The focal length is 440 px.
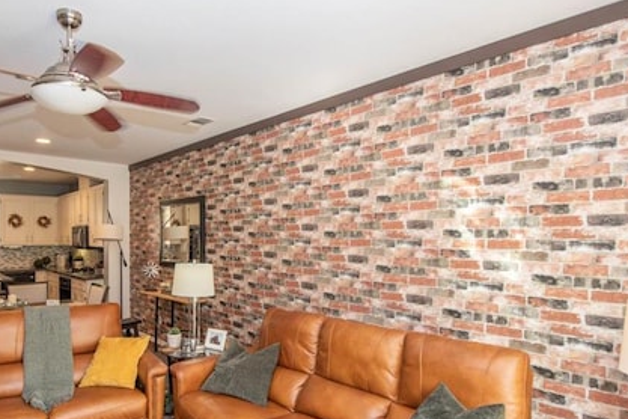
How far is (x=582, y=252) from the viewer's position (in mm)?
2399

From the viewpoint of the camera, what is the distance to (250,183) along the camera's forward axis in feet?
14.3

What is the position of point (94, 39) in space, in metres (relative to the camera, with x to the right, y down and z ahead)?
(-1.29, -0.98, 2.48)

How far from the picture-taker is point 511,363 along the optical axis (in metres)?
2.25

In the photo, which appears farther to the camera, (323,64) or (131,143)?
(131,143)

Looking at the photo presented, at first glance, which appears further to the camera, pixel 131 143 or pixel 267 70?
pixel 131 143

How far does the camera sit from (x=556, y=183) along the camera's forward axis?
98.6 inches

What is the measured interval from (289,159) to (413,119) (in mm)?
1245

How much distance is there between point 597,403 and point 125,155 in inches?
222

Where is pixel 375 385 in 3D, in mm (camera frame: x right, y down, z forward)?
(361, 1065, 2624)

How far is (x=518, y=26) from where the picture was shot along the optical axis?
2.60 metres

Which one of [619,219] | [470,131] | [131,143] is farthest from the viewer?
[131,143]

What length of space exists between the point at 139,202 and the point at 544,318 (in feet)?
17.9

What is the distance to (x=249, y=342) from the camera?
4.24 m

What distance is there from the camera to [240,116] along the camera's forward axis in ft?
13.7

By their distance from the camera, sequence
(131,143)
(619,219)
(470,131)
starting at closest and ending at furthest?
(619,219) < (470,131) < (131,143)

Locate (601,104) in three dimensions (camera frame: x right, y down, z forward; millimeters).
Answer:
(1408, -508, 2407)

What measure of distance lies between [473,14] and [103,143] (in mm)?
4352

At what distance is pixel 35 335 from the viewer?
2993mm

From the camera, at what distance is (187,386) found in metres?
2.97

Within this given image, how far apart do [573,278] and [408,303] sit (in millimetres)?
983

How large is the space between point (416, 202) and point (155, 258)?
13.4 feet
